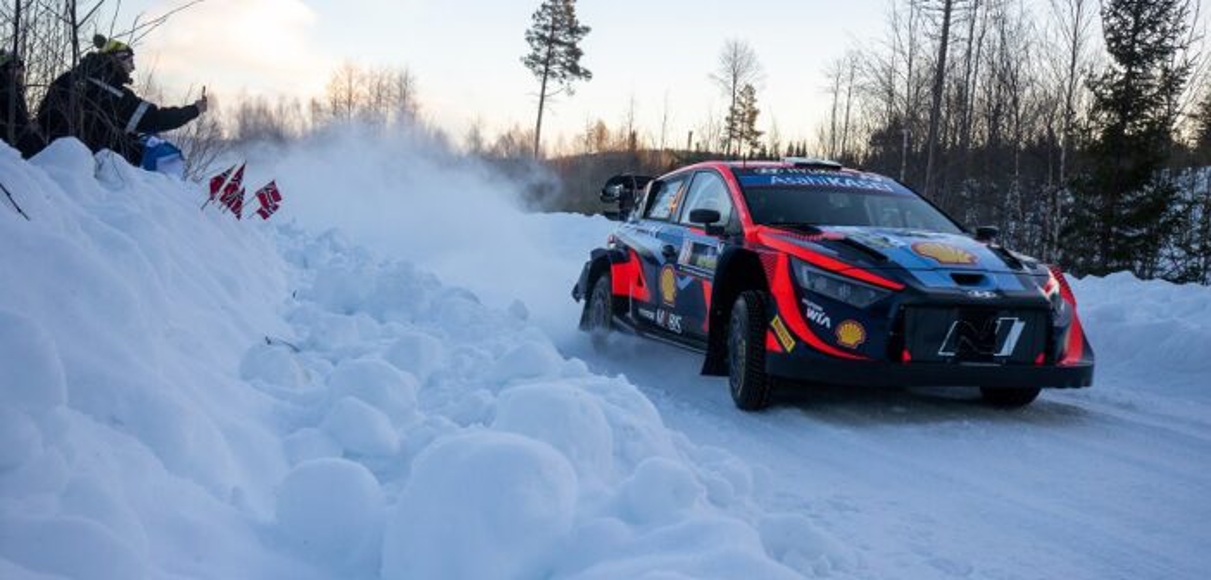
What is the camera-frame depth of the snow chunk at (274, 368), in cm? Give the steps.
Opposite edges: (239, 369), (309, 379)
True size parallel to the image plane ~ 29.4 cm
Apparent size = sqrt((309 - 239)**2 + (379 - 369)**2) = 71 px
Focal length ~ 950 px
Depth = focal length * true size / apparent size = 950 * 29.4 / 71 = 393.4 cm
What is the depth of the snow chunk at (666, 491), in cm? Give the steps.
Opposite edges: (619, 492), (704, 492)
True size parallel to the image plane ~ 24.9 cm
Apparent size = 704 - 619 = 85 px
Depth = focal length * true size / apparent size = 950 * 24.9 / 85 = 278.3 cm
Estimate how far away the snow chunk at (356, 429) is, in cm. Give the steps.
Opposite edges: (327, 411), (399, 450)
True size parallel to the image plane ~ 28.1 cm
Apparent size = sqrt((399 - 327)**2 + (450 - 411)**2) = 82 px
Depth = focal length * true size / apparent size = 950 * 28.1 / 82 = 325.5 cm
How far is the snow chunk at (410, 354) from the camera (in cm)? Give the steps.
Opposite edges: (394, 340), (440, 366)
True size parallel to the image plane ~ 25.6 cm
Apparent size = sqrt((440 - 394)**2 + (366 - 340)**2) = 53 px
Depth = focal length * true size / apparent size = 950 * 25.6 / 53 = 458.9 cm
